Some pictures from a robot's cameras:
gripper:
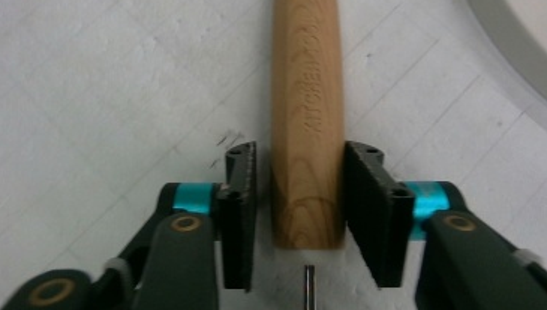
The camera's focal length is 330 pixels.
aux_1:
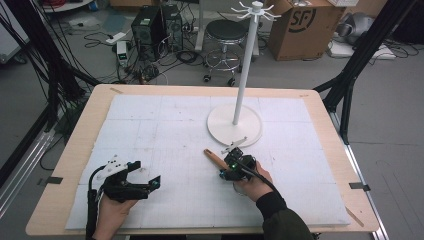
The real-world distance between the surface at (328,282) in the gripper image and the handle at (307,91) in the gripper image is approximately 5.9cm.
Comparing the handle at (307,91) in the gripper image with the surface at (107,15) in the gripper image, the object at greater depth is the surface at (107,15) in the gripper image.
